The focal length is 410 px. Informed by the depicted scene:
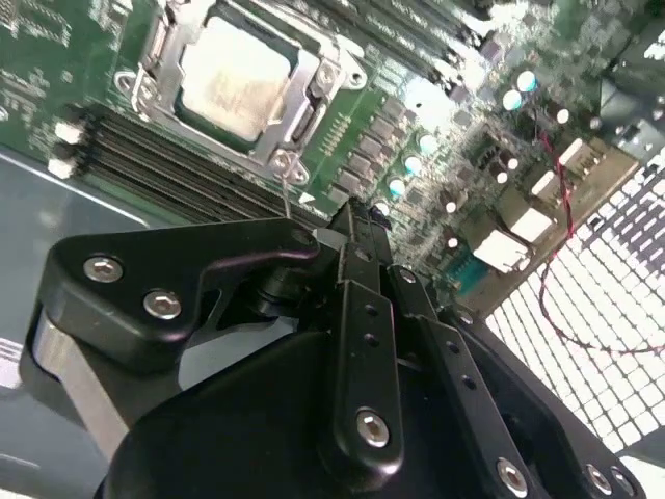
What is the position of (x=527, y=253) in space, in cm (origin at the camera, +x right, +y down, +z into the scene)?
(9.6, 0.3, 20.1)

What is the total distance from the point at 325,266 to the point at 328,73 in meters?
0.11

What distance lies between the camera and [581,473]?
0.08m

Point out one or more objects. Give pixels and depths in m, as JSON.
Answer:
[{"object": "perforated white grille", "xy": [613, 312], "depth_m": 0.151}, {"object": "pale silver square cpu", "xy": [234, 78], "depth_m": 0.183}]

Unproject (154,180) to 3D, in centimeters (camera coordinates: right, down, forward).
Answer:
(-9.4, -3.6, 21.8)

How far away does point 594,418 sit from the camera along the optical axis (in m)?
0.14

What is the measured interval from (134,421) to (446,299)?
0.672 feet

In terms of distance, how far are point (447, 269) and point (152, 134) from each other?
176 millimetres

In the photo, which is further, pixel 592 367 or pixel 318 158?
pixel 318 158

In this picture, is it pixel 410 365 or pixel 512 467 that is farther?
pixel 410 365

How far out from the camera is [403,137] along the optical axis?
202 mm

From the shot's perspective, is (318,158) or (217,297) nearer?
(217,297)

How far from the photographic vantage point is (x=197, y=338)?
0.297ft

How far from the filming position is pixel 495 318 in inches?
8.24

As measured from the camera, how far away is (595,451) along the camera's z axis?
0.276 feet

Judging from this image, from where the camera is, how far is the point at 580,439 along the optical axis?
0.281ft

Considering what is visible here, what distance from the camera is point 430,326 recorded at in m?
0.10

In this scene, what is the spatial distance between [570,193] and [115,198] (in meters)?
0.23
